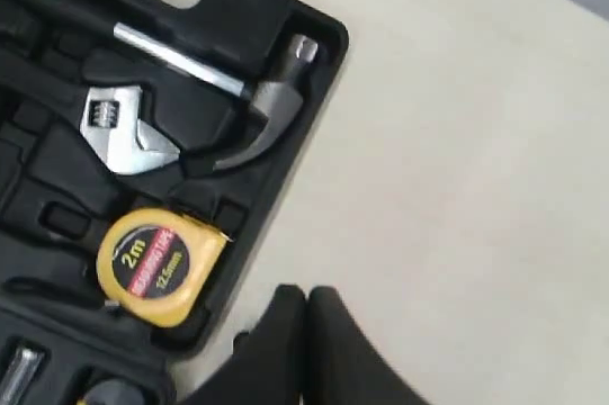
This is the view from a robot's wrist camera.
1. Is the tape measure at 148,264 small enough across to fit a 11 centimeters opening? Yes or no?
Yes
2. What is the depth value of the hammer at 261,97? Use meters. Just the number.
0.305
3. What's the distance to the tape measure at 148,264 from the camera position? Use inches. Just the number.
11.1
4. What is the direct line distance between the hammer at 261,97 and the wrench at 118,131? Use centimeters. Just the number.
7.8
